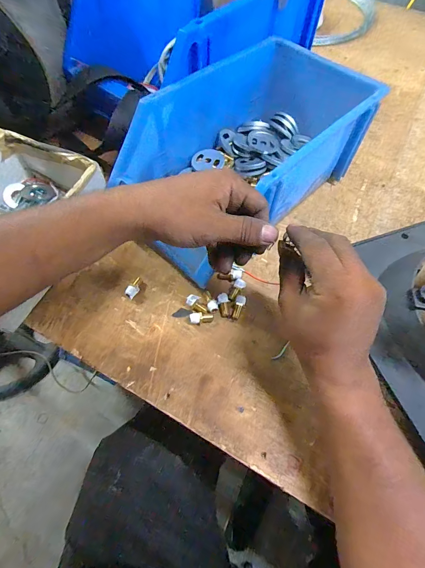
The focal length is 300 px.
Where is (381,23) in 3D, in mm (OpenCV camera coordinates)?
(441, -681, 776)

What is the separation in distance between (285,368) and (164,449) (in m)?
0.238

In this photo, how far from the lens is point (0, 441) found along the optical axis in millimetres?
1009

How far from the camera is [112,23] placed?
44.8 centimetres

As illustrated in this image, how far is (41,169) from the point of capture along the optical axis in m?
0.414

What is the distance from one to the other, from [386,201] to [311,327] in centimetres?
34.6

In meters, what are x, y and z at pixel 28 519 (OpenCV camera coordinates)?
(-0.555, 0.712, 0.898)

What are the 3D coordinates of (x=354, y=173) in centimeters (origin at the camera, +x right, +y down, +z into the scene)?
(23.5, -18.3, 49.2)

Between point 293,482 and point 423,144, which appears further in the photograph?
point 423,144

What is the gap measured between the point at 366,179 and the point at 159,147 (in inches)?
13.13

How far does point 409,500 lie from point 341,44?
90.9cm

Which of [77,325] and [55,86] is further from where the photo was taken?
[55,86]

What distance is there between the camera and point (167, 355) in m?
0.333

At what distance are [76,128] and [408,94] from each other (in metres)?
0.661

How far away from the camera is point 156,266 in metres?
0.391

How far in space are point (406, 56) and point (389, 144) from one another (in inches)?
14.74

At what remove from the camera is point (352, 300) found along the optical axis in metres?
0.205

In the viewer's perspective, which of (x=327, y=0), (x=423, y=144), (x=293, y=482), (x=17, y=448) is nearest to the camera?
(x=293, y=482)

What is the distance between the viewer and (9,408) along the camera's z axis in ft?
3.485

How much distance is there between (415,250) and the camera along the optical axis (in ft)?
1.275

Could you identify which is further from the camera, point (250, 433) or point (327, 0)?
point (327, 0)

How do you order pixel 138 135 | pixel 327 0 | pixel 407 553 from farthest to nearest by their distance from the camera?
pixel 327 0
pixel 138 135
pixel 407 553

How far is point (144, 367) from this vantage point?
325mm
